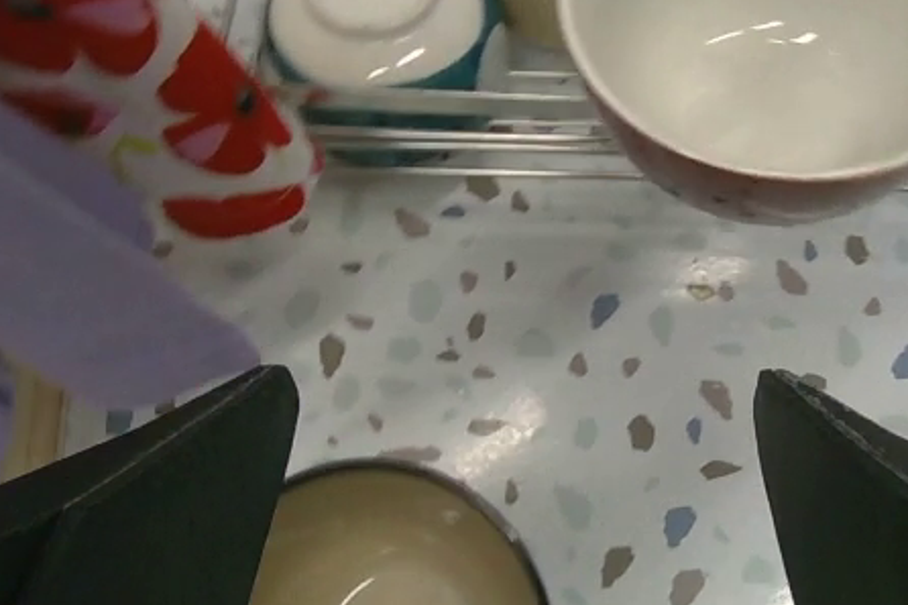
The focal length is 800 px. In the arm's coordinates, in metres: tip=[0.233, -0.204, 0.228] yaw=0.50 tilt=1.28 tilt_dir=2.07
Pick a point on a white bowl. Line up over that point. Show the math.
White bowl: pixel (786, 86)
Spot straight below the gripper: (536, 522)
Error right in the picture ~ 0.078 m
Error up in the picture ~ 0.112 m
Picture right, in the arm's axes = (cos(yaw), sin(yaw)) = (cos(0.50), sin(0.50)) = (0.878, 0.479)
Picture up, in the arm's axes = (-sin(yaw), cos(yaw)) = (-0.479, 0.878)
Move = error right * picture right + error up * picture up = 0.078 * (0.878, 0.479) + 0.112 * (-0.479, 0.878) = (0.015, 0.136) m
Goal = tip + move = (0.233, -0.204) + (0.015, 0.136) = (0.248, -0.068) m
Distance to move = sqrt(0.015**2 + 0.136**2) = 0.137 m
Lined up already (within 0.02 m)? 0.137 >= 0.02, so no
